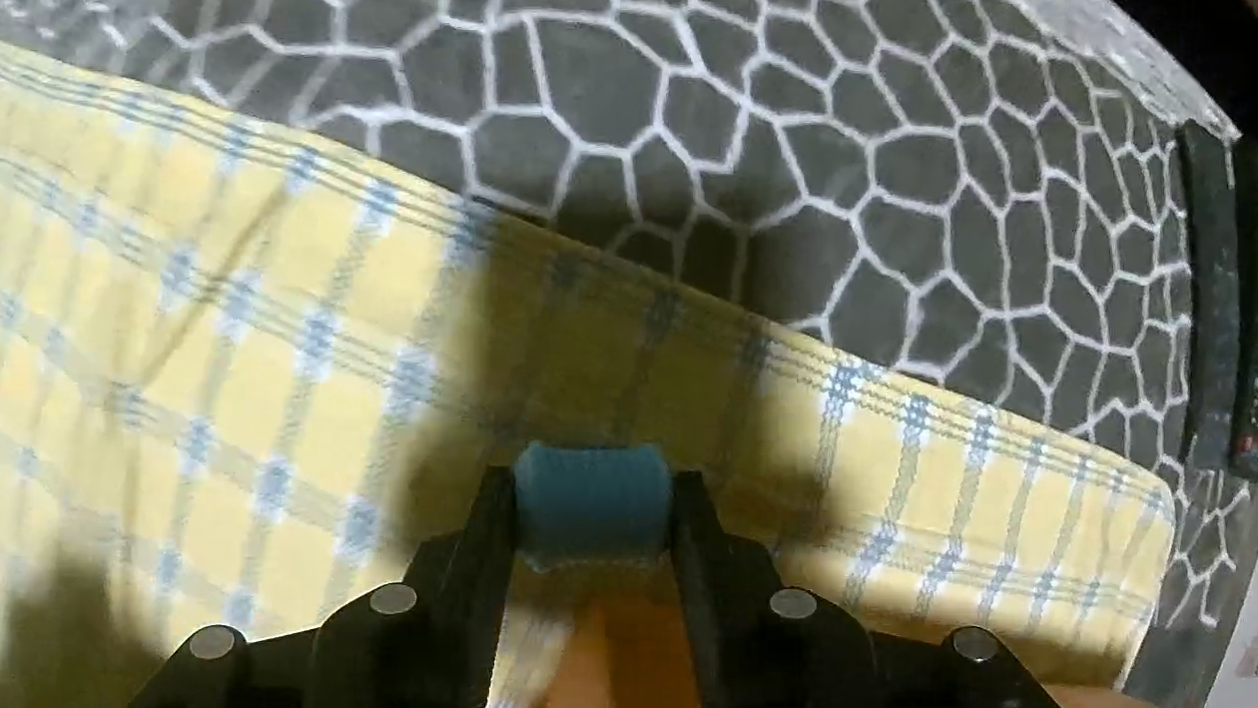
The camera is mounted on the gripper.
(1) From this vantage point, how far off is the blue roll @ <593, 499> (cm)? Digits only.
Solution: 11.0
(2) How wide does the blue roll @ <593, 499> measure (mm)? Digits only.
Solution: 29
